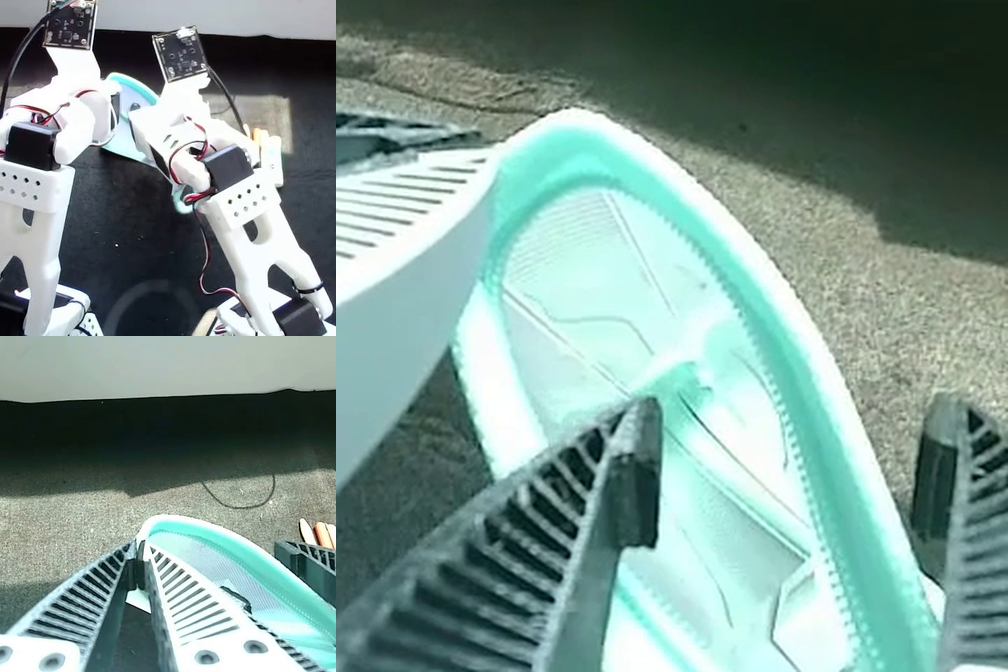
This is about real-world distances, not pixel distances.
Measured point to point, the point at (780, 195) and the point at (576, 580) are 30.1 cm apart.
Of the point at (945, 454) and the point at (831, 209), the camera is closer to the point at (945, 454).
Of the point at (576, 580) and the point at (780, 195), the one sitting further away is the point at (780, 195).
Checking the point at (964, 231) against the point at (742, 32), the one with less depth is the point at (964, 231).
The point at (992, 446) is at a depth of 11.7 cm.
The real-world distance between the point at (964, 231) and the point at (945, 454) is approximately 26.1 cm.
